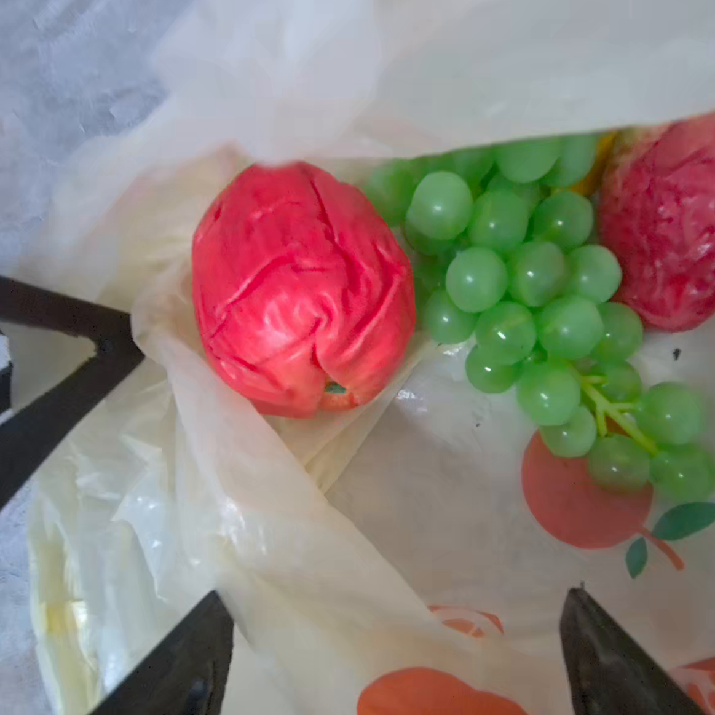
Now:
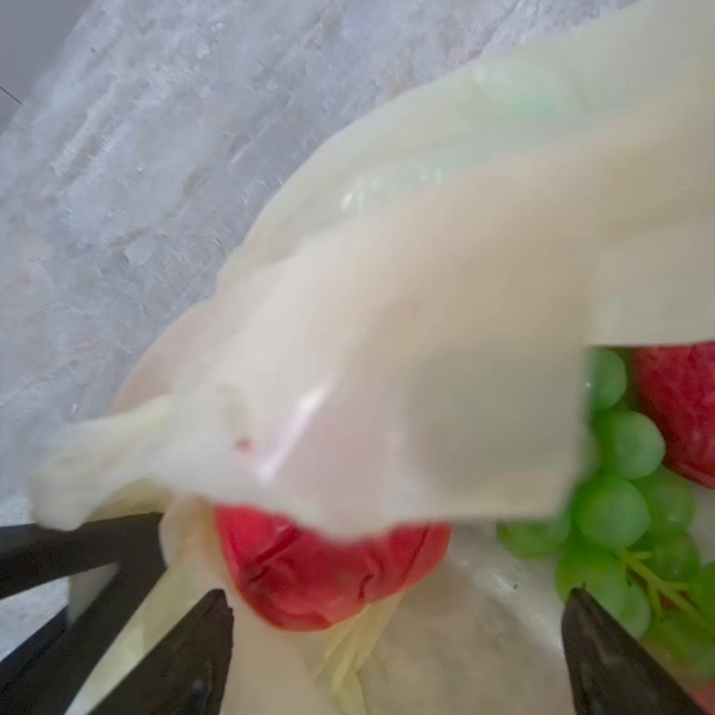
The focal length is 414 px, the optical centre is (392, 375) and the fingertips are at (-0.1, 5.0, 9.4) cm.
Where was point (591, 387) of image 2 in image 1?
[562, 225]
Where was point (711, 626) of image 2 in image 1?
[646, 440]
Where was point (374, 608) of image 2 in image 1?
[343, 433]
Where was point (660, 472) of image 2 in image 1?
[615, 303]
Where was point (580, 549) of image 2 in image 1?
[541, 366]
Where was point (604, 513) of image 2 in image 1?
[563, 327]
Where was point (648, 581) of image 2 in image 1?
[597, 404]
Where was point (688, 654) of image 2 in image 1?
[625, 466]
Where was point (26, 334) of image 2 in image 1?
out of view
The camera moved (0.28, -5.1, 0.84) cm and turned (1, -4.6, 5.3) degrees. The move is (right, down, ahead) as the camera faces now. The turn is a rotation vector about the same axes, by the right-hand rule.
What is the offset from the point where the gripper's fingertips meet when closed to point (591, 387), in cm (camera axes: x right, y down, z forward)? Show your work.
In image 1: (562, 225)
Lens distortion: small
Without the rotation = (562, 225) rotated by (-1, 4.6, -5.3) degrees = (586, 211)
Disparity in y = 211 - 387 = -176 px
Pixels from centre = 211 - 375 = -164 px
Depth = (focal length * move down - pixels from centre * move ahead) / disparity = (414 * (-5.1) - (-164) * 0.84) / (-176) = (-2111.4 - (-137.76)) / (-176) = -1973.64 / (-176) = 11.2 cm
Right of the camera = (x - centre x) * depth / focal length = (591 - 392) * 11.2 / 414 = 5.4 cm
Down from the camera = (y - centre y) * depth / focal length = (387 - 375) * 11.2 / 414 = 0.3 cm
From the fingertips = (right, down, depth) - fingertips = (5.4, 0.3, 11.2) - (-0.1, 5.0, 9.4) = (5.5, -4.7, 1.8) cm
Would the fingertips close on that exact spot? no
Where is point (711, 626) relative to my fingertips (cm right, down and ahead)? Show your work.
In image 1: (646, 440)
Lens distortion: small
Without the rotation = (646, 440) rotated by (-1, 4.6, -5.3) degrees = (701, 425)
Disparity in y = 425 - 626 = -201 px
Pixels from centre = 425 - 375 = 50 px
Depth = (focal length * move down - pixels from centre * move ahead) / disparity = (414 * (-5.1) - 50 * 0.84) / (-201) = (-2111.4 - 42) / (-201) = -2153.4 / (-201) = 10.7 cm
Right of the camera ≈ 8.3 cm
Down from the camera ≈ 6.0 cm
From the fingertips = (right, down, depth) - fingertips = (8.3, 6.0, 10.7) - (-0.1, 5.0, 9.4) = (8.4, 1.0, 1.3) cm
Would the fingertips close on that exact spot? no
